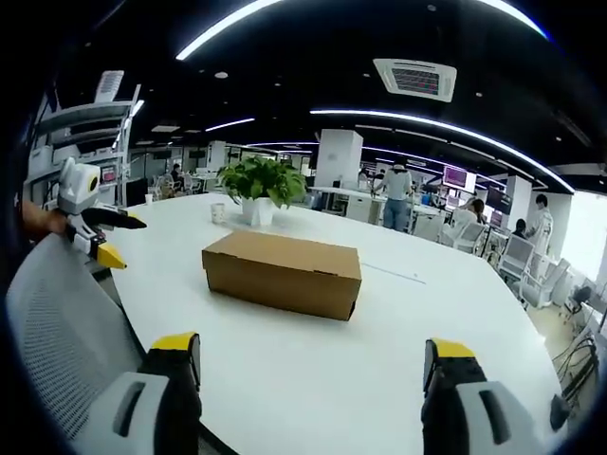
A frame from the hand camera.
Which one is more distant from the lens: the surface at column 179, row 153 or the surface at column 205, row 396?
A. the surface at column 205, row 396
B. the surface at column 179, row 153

B

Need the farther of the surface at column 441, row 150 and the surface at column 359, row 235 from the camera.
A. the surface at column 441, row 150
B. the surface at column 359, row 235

A

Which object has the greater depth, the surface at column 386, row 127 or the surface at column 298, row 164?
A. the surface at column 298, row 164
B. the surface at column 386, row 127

A

